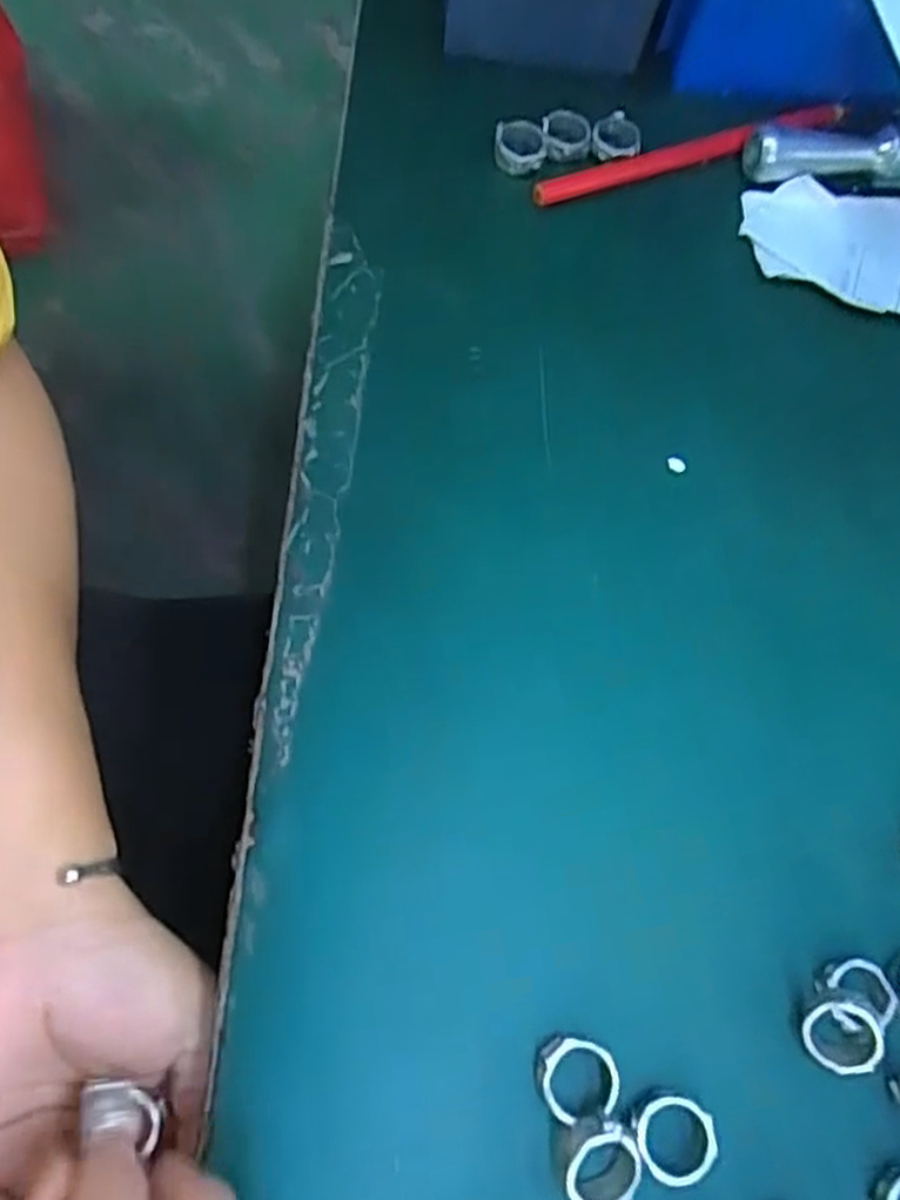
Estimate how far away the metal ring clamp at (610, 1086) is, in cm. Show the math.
Opposite edges: (570, 1035), (570, 1126)
Actual span ≈ 2.6 cm
Span in the image = 1126 − 1035 = 91 px
Focal length ≈ 870 px
Distance = focal length × actual span / span in the image = 870 × 2.6 / 91 = 24.9 cm
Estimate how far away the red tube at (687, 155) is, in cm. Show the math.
Opposite edges: (532, 198), (843, 110)
Actual span ≈ 14.2 cm
Span in the image = √((843 − 532)² + (198 − 110)²) = 323 px
Distance = focal length × actual span / span in the image = 870 × 14.2 / 323 = 38.2 cm
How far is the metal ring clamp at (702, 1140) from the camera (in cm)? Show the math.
Opposite edges: (673, 1093), (673, 1189)
Actual span ≈ 2.7 cm
Span in the image = 1189 − 1093 = 96 px
Distance = focal length × actual span / span in the image = 870 × 2.7 / 96 = 24.5 cm
